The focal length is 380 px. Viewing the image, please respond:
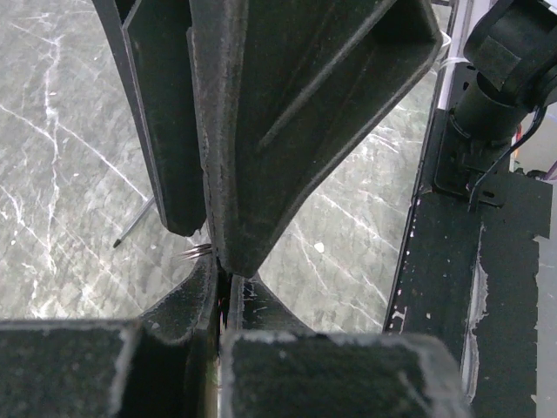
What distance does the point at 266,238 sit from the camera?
3.83 inches

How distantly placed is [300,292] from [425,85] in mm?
308

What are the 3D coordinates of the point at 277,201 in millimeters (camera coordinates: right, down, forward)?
(0, -2, 96)

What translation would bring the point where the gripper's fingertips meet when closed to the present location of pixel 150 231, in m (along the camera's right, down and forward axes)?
(-0.109, 0.004, 0.219)

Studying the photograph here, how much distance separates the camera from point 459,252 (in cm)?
36.5

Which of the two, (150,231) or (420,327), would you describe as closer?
(420,327)

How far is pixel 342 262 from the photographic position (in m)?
0.359

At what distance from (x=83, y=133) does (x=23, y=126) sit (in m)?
0.080

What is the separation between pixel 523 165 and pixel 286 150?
0.418 metres

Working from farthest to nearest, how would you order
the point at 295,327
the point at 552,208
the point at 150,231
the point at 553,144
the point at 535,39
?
1. the point at 553,144
2. the point at 552,208
3. the point at 150,231
4. the point at 535,39
5. the point at 295,327

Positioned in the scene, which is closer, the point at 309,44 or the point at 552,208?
the point at 309,44

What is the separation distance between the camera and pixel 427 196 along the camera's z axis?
0.396 metres

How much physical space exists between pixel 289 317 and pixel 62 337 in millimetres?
56

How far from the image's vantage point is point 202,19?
70 mm

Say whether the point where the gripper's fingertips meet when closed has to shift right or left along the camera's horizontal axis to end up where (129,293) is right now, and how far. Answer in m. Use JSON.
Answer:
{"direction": "left", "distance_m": 0.119}

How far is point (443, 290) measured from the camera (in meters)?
0.348

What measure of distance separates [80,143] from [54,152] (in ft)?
0.101

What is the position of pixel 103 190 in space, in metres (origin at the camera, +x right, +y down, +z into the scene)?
(-0.188, -0.020, 0.387)

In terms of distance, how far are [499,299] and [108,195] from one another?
38.7 cm

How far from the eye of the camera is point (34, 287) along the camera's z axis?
33.3cm

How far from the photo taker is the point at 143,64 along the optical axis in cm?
9.8

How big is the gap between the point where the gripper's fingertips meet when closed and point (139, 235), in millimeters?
246

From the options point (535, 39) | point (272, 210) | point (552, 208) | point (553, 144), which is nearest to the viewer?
point (272, 210)

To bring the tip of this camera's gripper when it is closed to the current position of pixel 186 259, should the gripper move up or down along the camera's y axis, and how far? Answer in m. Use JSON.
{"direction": "down", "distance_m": 0.029}

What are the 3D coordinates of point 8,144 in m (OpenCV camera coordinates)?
(-0.317, -0.075, 0.414)

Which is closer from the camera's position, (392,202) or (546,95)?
(546,95)

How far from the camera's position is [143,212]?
0.376 meters
